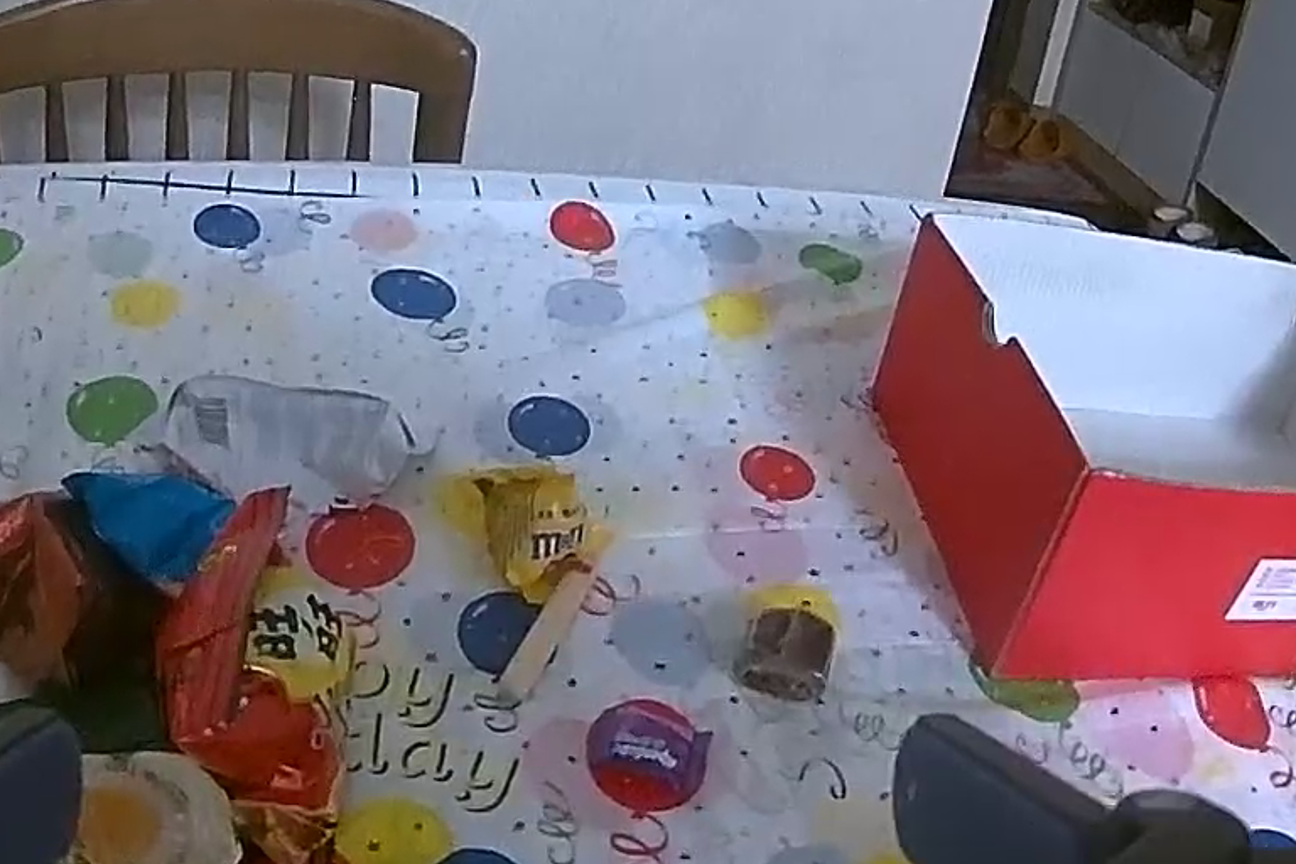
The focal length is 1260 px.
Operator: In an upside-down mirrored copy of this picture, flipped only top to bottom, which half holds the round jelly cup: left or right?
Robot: left
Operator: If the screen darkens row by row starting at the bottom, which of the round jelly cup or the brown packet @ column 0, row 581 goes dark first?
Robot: the round jelly cup
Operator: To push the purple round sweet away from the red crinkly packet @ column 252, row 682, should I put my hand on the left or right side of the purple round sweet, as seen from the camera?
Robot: left
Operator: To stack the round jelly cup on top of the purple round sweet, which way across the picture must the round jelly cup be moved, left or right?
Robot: right
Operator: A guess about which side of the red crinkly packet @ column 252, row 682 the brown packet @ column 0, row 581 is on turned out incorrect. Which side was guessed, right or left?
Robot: right
